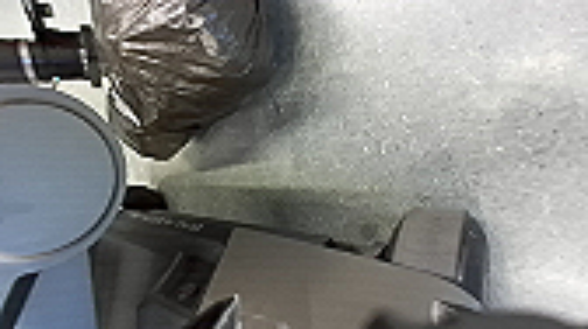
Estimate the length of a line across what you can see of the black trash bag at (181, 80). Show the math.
Physical size ≈ 19.1 cm
Edge pixels: (110, 80), (267, 80)
Apparent size = 267 − 110 = 157 px
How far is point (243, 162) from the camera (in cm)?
51.7
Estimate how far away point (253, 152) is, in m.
0.50
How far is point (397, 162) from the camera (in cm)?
37.4
